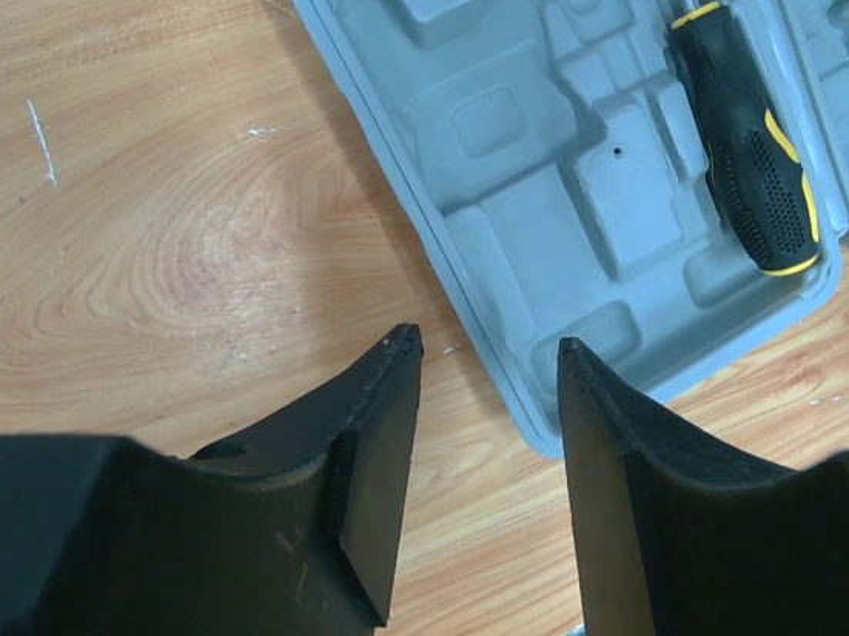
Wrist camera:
Q1. To put the screwdriver seen at (760, 185) dead centre, is aiming the camera a bit more to the left the correct fix?
A) no
B) yes
A1. A) no

Q2. If you had to point to where the screwdriver seen at (760, 185) isn't, would you point left or right of centre?
A) right
B) left
A2. B) left

